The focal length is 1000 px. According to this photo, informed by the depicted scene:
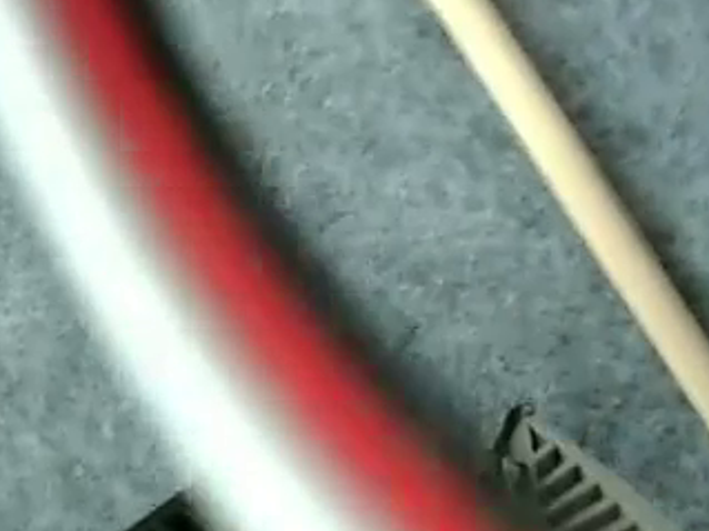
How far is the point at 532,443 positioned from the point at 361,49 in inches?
2.16

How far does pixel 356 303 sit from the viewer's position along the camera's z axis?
0.14 m

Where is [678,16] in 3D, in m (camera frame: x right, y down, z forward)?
(0.040, -0.030, 0.123)

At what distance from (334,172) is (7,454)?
6.6 centimetres

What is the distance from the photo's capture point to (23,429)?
0.15 metres

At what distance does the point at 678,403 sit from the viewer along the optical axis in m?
0.13

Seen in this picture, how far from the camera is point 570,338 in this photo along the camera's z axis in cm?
13.2

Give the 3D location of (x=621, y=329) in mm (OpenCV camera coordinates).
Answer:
(35, 8, 130)

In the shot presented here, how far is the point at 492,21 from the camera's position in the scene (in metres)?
0.12

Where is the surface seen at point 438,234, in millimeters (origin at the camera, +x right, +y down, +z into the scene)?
(11, -4, 133)

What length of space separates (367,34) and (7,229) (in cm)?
5.9

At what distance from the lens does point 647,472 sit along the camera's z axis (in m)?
0.13

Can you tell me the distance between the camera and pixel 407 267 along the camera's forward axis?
134 mm

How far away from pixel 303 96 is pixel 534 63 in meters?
0.03

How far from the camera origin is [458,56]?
0.13 meters

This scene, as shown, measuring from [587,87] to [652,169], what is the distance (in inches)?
0.52

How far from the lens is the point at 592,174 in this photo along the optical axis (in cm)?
12.0
